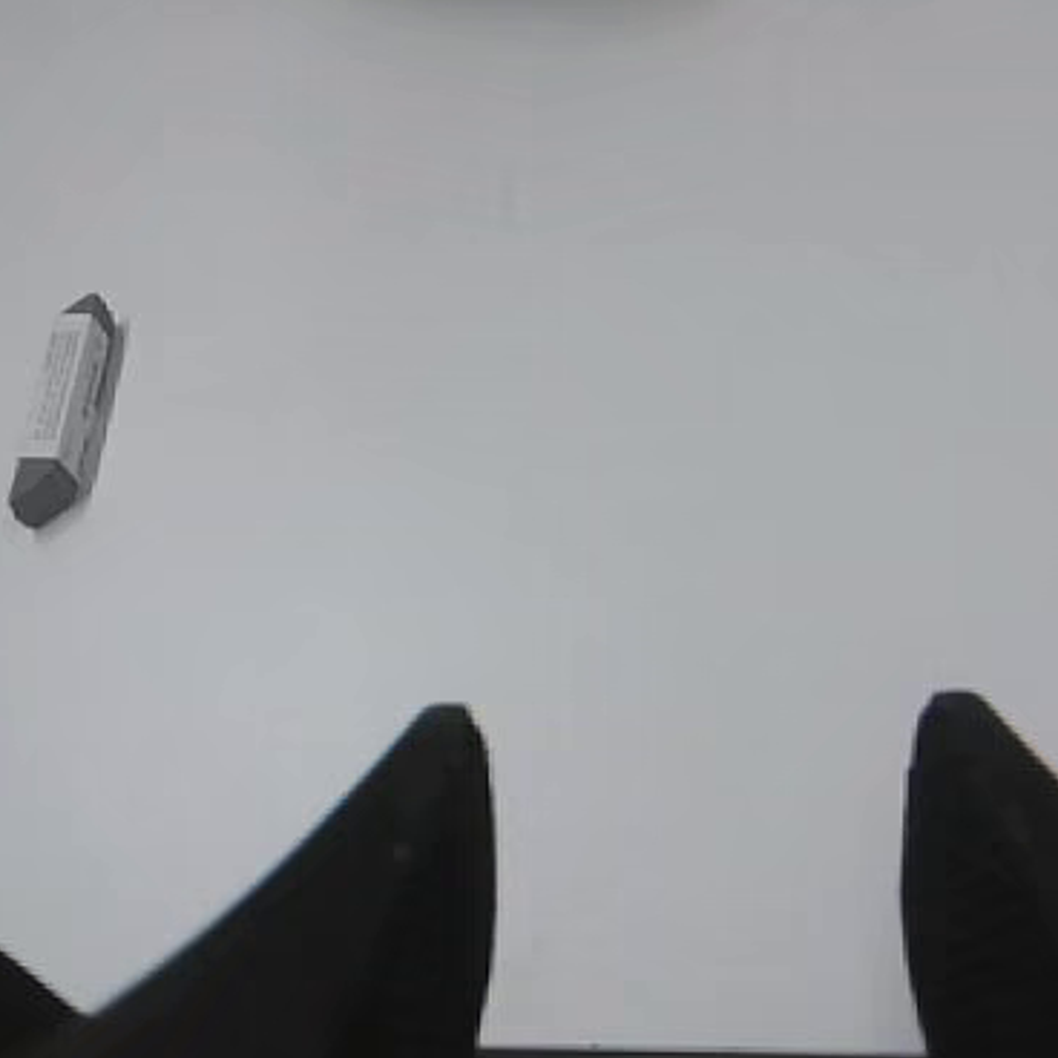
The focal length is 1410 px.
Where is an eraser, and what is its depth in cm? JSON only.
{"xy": [73, 401], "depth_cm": 36.3}
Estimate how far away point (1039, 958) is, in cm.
8.5
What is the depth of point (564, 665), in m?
0.346
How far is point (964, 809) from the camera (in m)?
0.101
